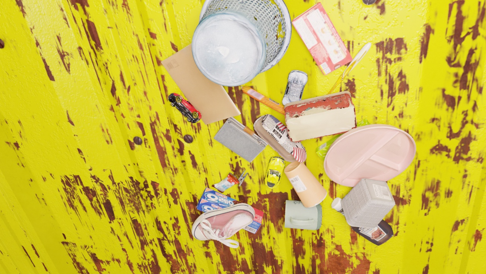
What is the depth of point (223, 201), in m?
1.076
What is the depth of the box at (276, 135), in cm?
92.9
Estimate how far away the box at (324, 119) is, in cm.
86.3
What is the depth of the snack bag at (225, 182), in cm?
107.0
